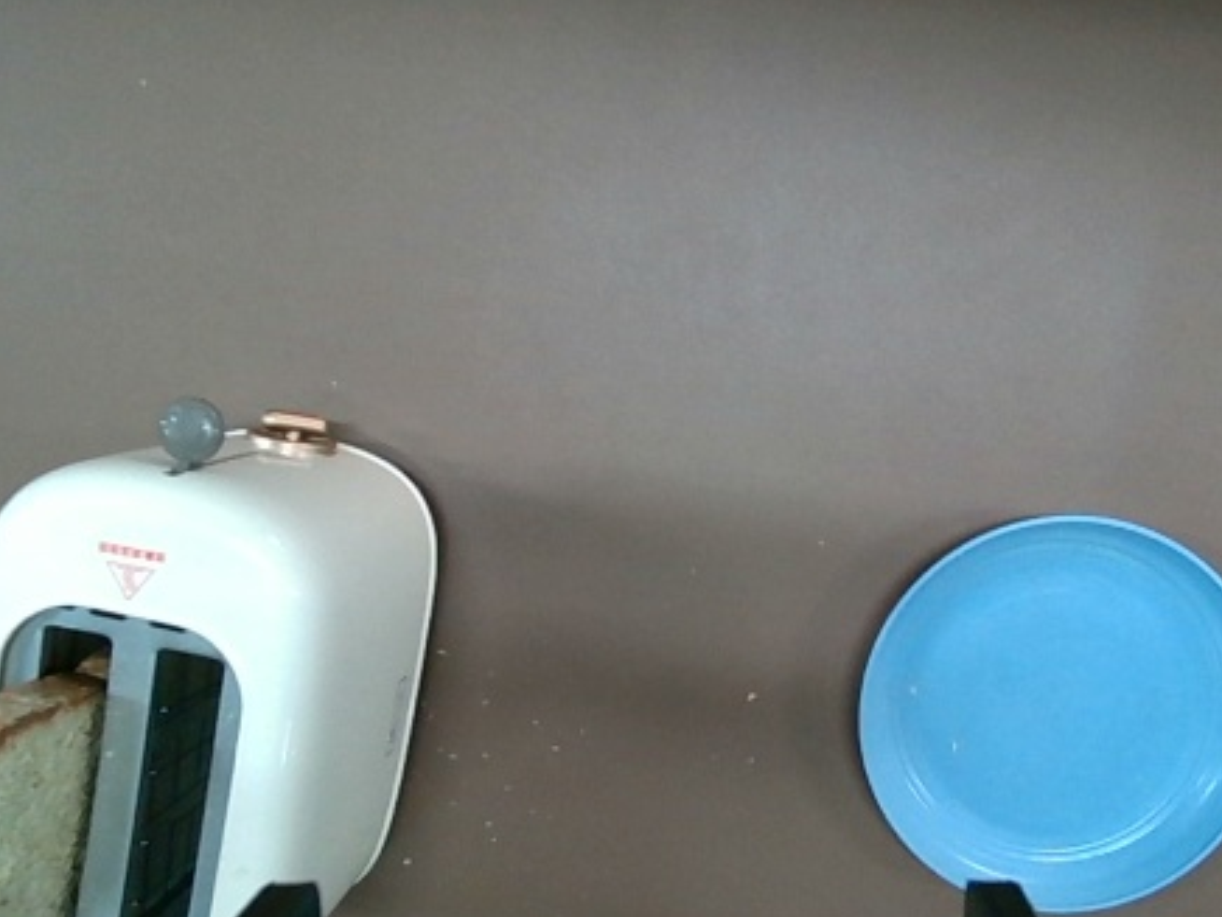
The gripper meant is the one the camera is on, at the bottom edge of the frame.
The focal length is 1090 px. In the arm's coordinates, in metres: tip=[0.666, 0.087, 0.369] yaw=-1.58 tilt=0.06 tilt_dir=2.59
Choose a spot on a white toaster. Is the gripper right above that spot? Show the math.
White toaster: at (270, 626)
Spot straight below the gripper: (718, 514)
Offset right in the picture ≈ -0.153 m
Offset up in the picture ≈ -0.012 m
Picture right, in the arm's axes = (cos(yaw), sin(yaw)) = (cos(-1.58), sin(-1.58)) = (-0.009, -1.000)
Picture up, in the arm's axes = (-sin(yaw), cos(yaw)) = (1.000, -0.009)
Move = offset right · picture right + offset up · picture up = -0.153 · (-0.009, -1.000) + (-0.012) · (1.000, -0.009) = (-0.011, 0.153) m
New position = tip + move = (0.666, 0.087) + (-0.011, 0.153) = (0.655, 0.240) m
Distance to move = √((-0.011)² + 0.153²) = 0.153 m
Lined up (within 0.02 m)? 0.153 ≥ 0.02, so no
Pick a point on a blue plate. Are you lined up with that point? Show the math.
Blue plate: at (1069, 705)
Spot straight below the gripper: (718, 514)
Offset right in the picture ≈ 0.173 m
Offset up in the picture ≈ -0.097 m
Picture right, in the arm's axes = (cos(yaw), sin(yaw)) = (cos(-1.58), sin(-1.58)) = (-0.009, -1.000)
Picture up, in the arm's axes = (-sin(yaw), cos(yaw)) = (1.000, -0.009)
Move = offset right · picture right + offset up · picture up = 0.173 · (-0.009, -1.000) + (-0.097) · (1.000, -0.009) = (-0.099, -0.172) m
New position = tip + move = (0.666, 0.087) + (-0.099, -0.172) = (0.567, -0.085) m
Distance to move = √((-0.099)² + (-0.172)²) = 0.198 m
Lined up (within 0.02 m)? 0.198 ≥ 0.02, so no
